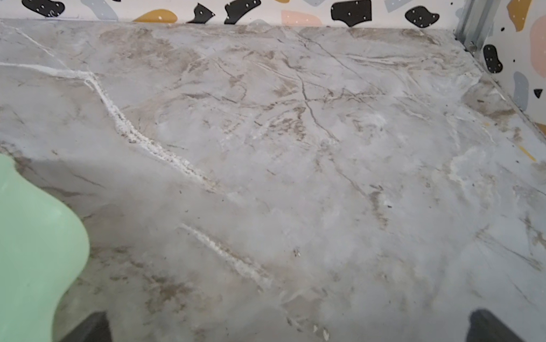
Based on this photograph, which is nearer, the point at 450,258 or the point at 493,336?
the point at 493,336

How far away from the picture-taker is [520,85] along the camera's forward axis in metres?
0.41

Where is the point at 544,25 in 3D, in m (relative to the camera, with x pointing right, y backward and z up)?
(0.297, -0.366, 0.149)

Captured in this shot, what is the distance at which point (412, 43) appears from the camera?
16.16 inches

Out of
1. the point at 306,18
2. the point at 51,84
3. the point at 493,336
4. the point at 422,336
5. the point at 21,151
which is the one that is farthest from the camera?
the point at 306,18

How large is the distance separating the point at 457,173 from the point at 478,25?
0.29 meters

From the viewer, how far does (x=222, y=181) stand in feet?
0.86

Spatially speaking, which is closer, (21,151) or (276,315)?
(276,315)

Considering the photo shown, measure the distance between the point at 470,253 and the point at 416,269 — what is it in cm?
3.8

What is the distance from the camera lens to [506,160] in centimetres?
28.3

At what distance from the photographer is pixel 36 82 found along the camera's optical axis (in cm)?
33.7

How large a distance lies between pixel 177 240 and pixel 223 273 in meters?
0.04

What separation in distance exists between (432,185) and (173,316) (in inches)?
7.47

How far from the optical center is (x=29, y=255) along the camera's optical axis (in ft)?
0.55

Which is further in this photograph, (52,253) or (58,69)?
(58,69)

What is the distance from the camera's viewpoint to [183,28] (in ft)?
1.38

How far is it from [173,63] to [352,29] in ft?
0.73

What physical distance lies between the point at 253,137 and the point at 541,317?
0.21 metres

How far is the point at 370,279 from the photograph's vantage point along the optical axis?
8.52 inches

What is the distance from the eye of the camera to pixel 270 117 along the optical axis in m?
0.31

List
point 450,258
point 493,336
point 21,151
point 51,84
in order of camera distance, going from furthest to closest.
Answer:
point 51,84 → point 21,151 → point 450,258 → point 493,336

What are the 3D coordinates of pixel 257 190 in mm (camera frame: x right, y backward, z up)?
(-10, -258, -11)

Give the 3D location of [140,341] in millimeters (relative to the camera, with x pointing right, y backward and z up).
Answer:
(-64, -192, -76)
